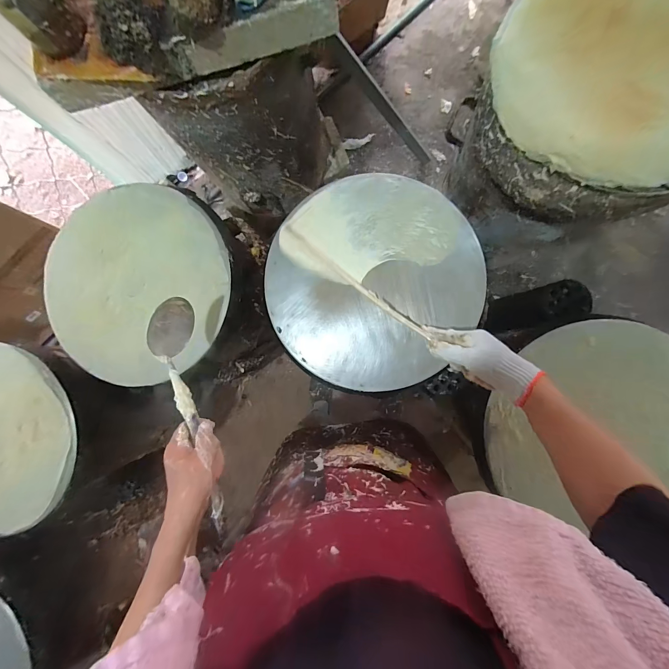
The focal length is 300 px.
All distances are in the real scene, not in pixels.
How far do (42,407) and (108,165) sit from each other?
3.095 feet

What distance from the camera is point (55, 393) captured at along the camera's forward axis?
1.954ft

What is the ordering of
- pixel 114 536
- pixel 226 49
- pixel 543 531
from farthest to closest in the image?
pixel 114 536 > pixel 226 49 > pixel 543 531

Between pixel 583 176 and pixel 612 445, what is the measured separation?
0.409 meters

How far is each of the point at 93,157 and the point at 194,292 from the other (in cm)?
88.1

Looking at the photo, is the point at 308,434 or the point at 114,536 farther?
the point at 114,536

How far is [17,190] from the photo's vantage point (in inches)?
62.13

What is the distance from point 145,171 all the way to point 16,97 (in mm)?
502

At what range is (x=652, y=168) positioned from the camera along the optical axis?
487mm

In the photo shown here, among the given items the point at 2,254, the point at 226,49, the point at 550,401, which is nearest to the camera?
the point at 550,401

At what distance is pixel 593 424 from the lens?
365mm

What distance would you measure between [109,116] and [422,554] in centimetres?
137.3

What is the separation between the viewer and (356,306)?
54.4 centimetres

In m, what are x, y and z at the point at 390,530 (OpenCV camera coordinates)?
(0.048, 0.168, 0.261)

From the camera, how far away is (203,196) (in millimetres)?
1395

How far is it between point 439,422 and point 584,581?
121.6 centimetres

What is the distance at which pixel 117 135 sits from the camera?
1.027 meters

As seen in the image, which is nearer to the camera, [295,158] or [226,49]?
[226,49]

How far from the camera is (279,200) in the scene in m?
0.901

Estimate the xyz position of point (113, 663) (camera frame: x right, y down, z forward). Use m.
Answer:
(-0.112, 0.166, 0.154)

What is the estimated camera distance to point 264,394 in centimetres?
140.5

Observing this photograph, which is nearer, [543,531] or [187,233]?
[543,531]

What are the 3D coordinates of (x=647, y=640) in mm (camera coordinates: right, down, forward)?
(163, 159, 158)
